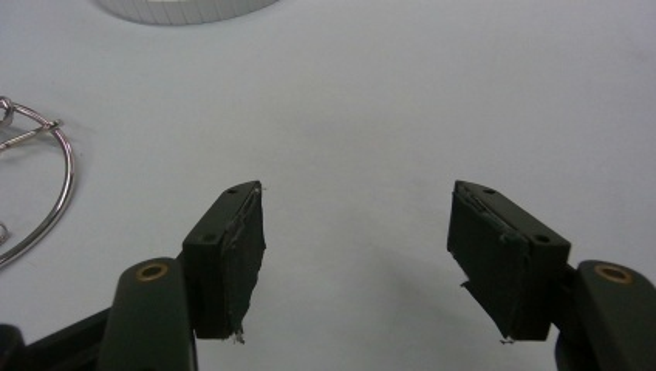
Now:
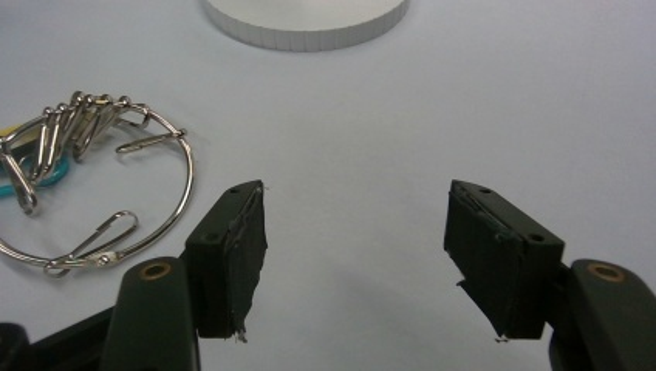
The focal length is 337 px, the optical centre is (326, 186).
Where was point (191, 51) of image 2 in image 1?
[72, 36]
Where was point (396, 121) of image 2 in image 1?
[302, 82]
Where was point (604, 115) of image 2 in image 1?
[516, 50]
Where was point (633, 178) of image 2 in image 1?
[546, 109]
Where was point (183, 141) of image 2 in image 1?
[58, 133]
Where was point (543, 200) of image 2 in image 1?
[457, 143]
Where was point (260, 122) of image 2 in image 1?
[152, 103]
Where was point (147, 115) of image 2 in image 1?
[9, 108]
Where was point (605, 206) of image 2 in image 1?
[519, 140]
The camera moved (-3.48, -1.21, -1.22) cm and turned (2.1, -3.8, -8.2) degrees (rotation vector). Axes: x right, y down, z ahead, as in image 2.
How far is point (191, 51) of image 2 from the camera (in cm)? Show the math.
In image 1: (72, 36)
Lens distortion: small
With the camera's turn undone = (72, 36) rotated by (-2.1, 3.8, 8.2) degrees = (130, 26)
Disparity in x = 130 − 191 = -61 px
Pixels from centre = 130 − 326 = -196 px
Depth = (focal length × move right − pixels from centre × move ahead) / disparity = (337 × (-3.48) − (-196) × (-1.22)) / (-61) = (-1172.76 − 239.12) / (-61) = -1411.88 / (-61) = 23.1 cm
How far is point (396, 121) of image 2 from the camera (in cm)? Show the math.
In image 1: (302, 82)
Lens distortion: small
With the camera's turn undone = (302, 82) rotated by (-2.1, 3.8, 8.2) degrees = (338, 95)
Disparity in x = 338 − 396 = -58 px
Pixels from centre = 338 − 326 = 12 px
Depth = (focal length × move right − pixels from centre × move ahead) / disparity = (337 × (-3.48) − 12 × (-1.22)) / (-58) = (-1172.76 − (-14.64)) / (-58) = -1158.12 / (-58) = 20.0 cm
